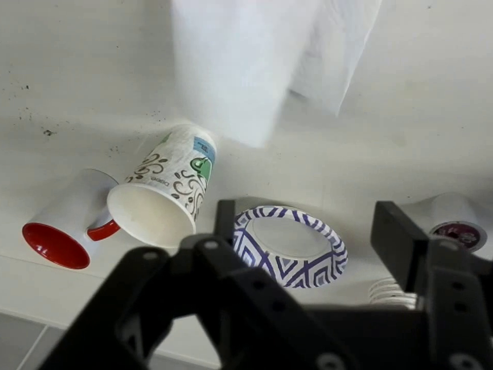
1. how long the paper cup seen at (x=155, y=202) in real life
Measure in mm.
126mm
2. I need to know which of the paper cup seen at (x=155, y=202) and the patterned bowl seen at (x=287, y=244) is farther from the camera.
the patterned bowl
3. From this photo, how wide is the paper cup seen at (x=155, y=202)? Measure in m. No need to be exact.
0.07m
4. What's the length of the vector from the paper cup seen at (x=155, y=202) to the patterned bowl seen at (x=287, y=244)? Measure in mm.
206mm
